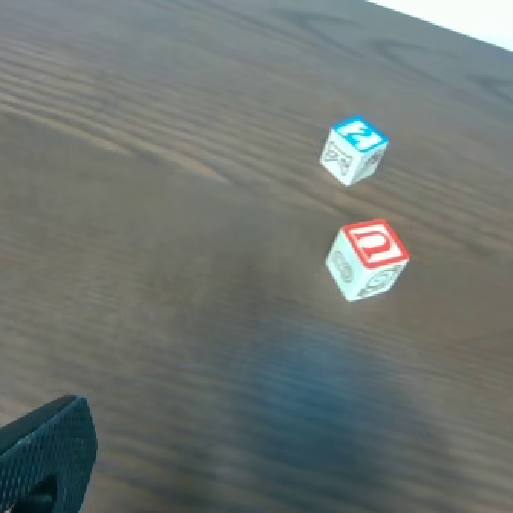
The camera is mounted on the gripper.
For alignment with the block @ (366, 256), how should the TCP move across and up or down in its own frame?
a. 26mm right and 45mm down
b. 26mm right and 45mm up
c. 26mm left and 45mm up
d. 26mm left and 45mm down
a. 26mm right and 45mm down
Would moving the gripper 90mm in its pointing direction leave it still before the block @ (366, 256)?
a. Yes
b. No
a. Yes
